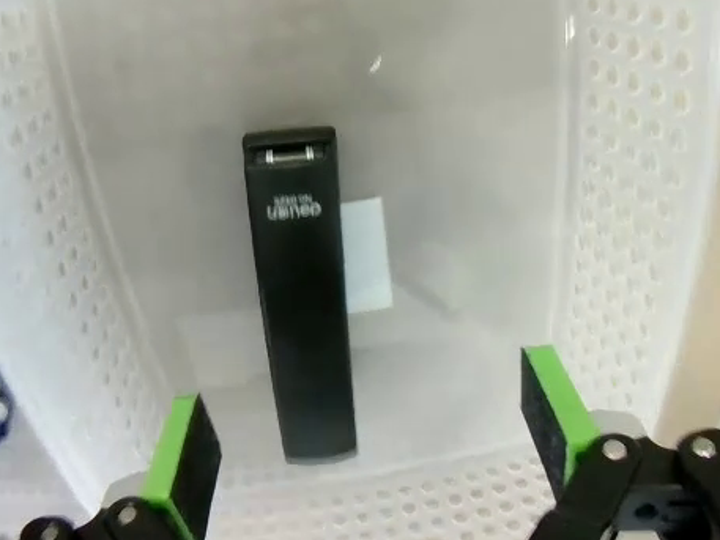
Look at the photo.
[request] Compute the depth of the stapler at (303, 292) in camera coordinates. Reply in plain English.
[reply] The camera sees the stapler at (303, 292) at a depth of 17.8 cm.
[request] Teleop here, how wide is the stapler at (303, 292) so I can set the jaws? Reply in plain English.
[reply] The span of the stapler at (303, 292) from edge to edge is 2.7 cm.
